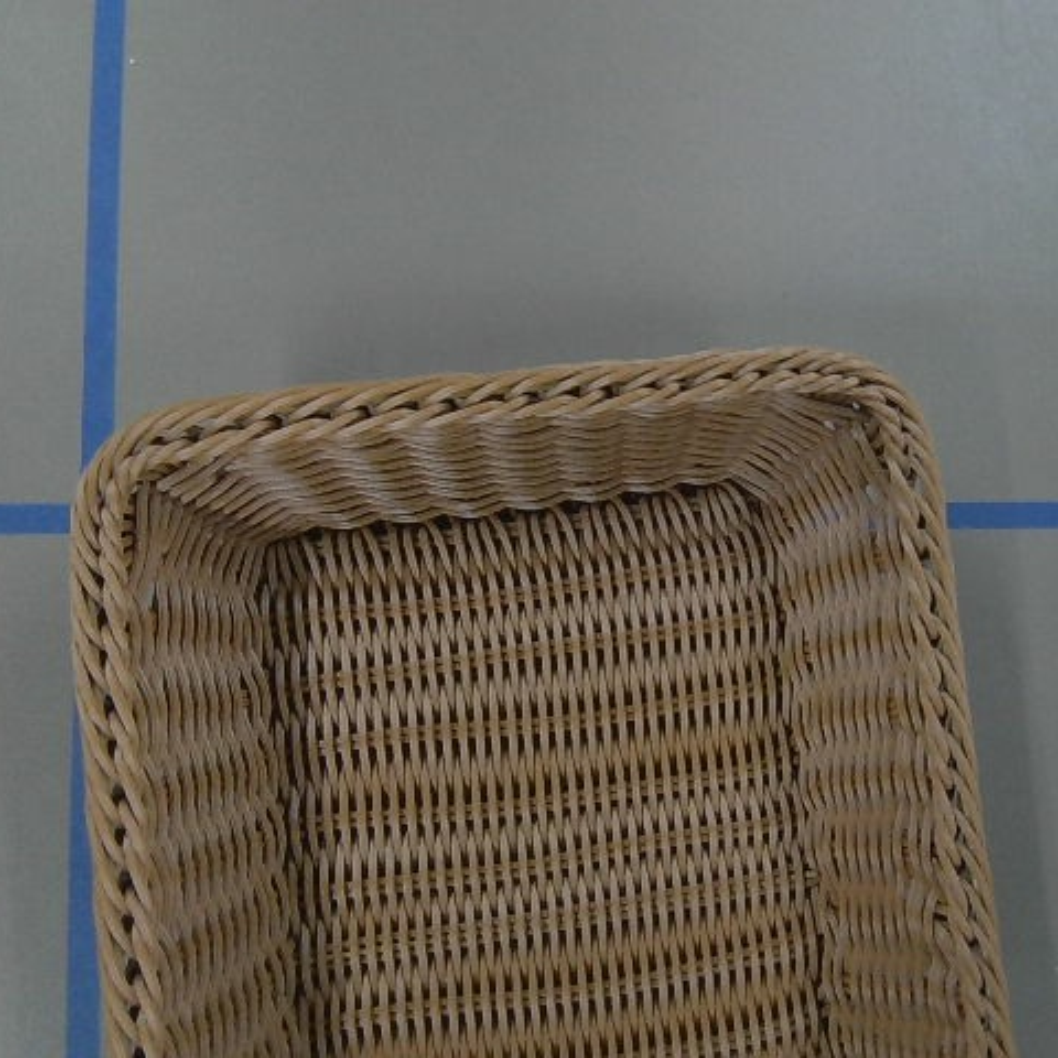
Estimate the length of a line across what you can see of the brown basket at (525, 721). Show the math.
Actual size ≈ 24.7 cm
Edge pixels: (87, 760), (964, 696)
Size in pixels = √((964 − 87)² + (760 − 696)²) = 879 px
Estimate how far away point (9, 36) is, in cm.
35.4
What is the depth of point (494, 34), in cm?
37.6
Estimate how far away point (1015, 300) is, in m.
0.392
